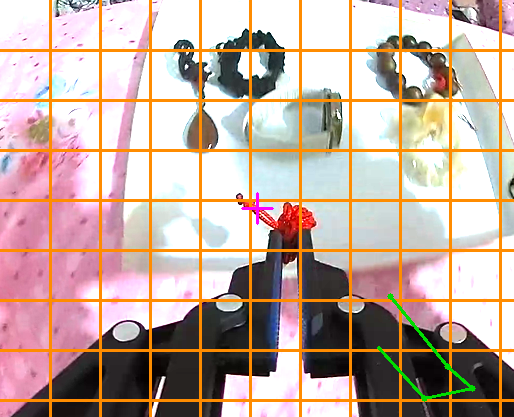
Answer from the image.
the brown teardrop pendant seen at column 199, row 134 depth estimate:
24 centimeters
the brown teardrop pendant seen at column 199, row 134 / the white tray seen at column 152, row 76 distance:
7 centimeters
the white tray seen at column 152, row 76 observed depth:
25 centimeters
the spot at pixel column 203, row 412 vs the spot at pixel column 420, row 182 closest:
the spot at pixel column 203, row 412
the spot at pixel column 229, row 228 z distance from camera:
23 centimeters
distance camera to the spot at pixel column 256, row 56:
28 centimeters
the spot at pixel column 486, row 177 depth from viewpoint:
26 centimeters
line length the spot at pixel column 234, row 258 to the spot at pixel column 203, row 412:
18 centimeters
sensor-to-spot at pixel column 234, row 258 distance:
23 centimeters
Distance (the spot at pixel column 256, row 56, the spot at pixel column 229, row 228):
16 centimeters
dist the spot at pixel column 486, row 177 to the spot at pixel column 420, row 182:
9 centimeters
